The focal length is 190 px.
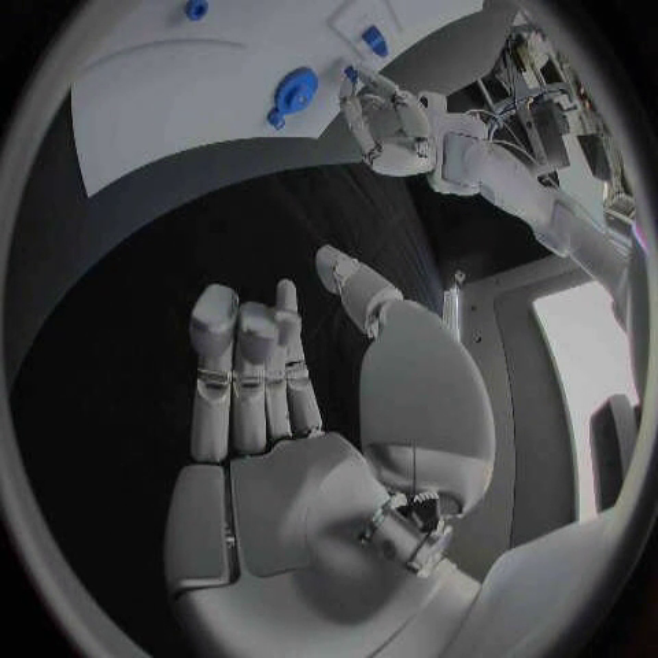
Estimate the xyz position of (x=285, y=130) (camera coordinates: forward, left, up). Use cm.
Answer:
(23.5, 6.4, 26.3)

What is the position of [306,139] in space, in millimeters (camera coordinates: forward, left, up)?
(302, 36, 312)

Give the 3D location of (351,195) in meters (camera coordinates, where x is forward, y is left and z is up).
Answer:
(1.158, -0.194, 0.747)

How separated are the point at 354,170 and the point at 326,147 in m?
1.06

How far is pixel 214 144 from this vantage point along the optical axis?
16.5cm

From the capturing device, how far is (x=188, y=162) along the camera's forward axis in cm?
15.6

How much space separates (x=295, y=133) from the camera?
0.26 m

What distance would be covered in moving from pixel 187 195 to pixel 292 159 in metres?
0.25

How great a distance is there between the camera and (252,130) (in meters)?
0.19

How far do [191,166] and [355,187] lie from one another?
4.288 ft

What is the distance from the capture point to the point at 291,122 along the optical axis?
22.3cm

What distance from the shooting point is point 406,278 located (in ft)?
5.55

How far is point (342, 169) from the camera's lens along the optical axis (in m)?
1.11

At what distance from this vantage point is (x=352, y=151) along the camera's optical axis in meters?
0.53

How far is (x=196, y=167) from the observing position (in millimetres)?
176

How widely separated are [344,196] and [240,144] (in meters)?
1.05
